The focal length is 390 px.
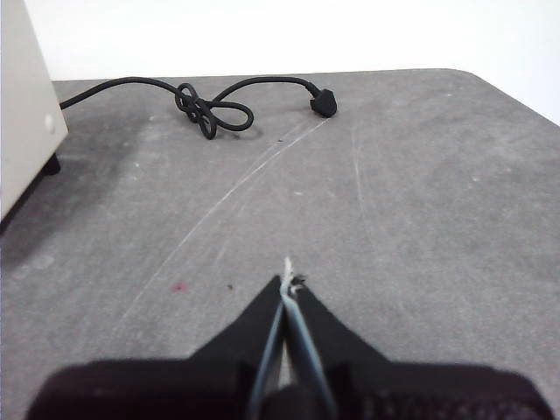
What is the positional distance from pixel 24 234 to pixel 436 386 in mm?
367

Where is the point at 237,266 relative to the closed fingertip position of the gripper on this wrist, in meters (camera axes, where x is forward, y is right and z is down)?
(0.178, -0.039, 0.015)

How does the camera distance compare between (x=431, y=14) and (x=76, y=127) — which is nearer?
(x=76, y=127)

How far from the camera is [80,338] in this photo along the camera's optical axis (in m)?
0.25

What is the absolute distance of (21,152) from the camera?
330mm

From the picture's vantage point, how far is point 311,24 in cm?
67.7

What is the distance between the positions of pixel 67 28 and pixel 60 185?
1.280ft

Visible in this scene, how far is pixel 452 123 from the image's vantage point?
528 millimetres

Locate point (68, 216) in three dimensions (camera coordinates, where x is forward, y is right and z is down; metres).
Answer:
(0.353, -0.194, 0.007)

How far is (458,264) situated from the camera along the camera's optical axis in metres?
0.30

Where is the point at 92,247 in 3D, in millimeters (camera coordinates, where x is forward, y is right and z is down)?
(319, -156, 31)

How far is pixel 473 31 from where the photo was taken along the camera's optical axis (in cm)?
70.6

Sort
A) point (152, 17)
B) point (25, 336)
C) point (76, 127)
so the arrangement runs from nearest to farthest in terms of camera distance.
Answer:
point (25, 336) < point (76, 127) < point (152, 17)

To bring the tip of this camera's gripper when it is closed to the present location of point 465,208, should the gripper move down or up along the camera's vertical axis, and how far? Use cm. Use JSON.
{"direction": "up", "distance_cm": 3.0}

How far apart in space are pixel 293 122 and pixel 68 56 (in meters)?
0.43

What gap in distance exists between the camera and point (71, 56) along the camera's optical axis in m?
0.67

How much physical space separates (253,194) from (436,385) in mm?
338

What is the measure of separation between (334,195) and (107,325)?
225 mm

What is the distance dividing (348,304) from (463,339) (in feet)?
0.24

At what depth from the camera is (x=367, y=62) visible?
72.4 cm

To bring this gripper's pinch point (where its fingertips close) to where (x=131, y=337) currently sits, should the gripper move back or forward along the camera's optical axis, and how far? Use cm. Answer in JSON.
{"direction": "forward", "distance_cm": 12.5}

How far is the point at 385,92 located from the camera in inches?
24.88

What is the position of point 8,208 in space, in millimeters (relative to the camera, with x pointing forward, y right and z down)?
(307, -216, 0)

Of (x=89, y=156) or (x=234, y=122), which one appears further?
(x=234, y=122)

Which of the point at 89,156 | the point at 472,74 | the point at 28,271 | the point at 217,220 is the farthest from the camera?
the point at 472,74

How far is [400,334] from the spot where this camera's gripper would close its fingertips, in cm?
15.4

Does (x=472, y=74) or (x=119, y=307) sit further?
(x=472, y=74)
